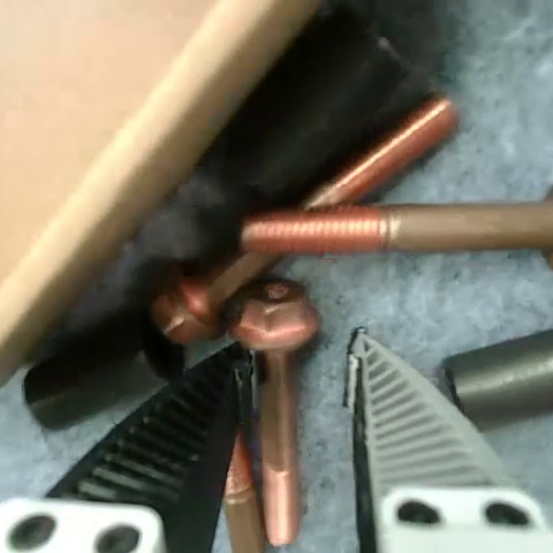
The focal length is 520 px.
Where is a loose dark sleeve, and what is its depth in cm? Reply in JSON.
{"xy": [536, 370], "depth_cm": 11.1}
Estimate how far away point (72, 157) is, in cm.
11.6
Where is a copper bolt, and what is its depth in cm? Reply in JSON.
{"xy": [278, 431], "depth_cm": 12.7}
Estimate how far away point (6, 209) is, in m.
0.122
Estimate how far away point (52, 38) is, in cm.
10.9
